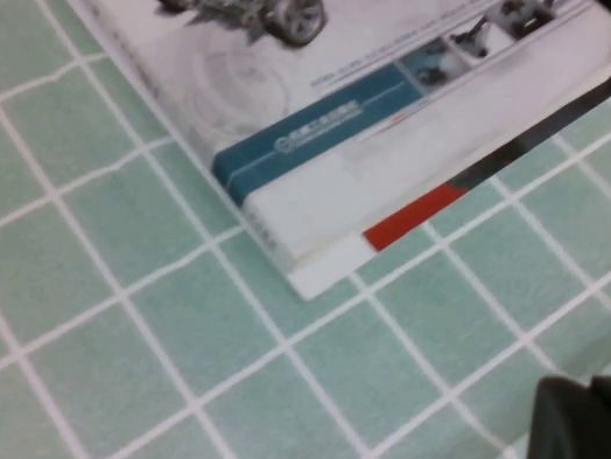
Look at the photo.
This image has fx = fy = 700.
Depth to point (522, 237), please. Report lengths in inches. 10.4 inches.
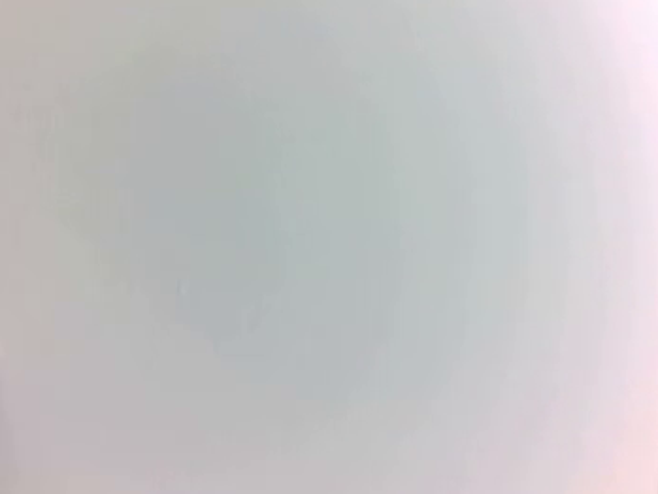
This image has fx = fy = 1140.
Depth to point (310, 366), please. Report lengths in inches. 21.2 inches.
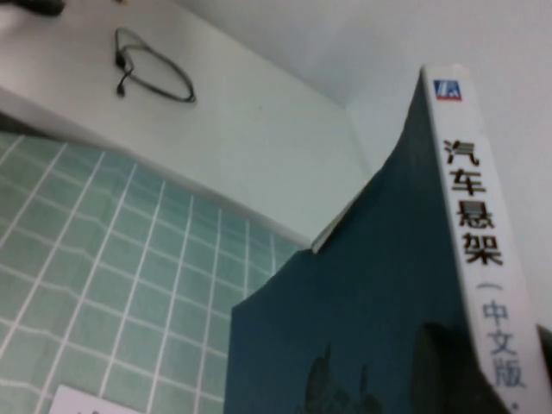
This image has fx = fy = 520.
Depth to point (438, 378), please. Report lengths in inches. 3.5 inches.
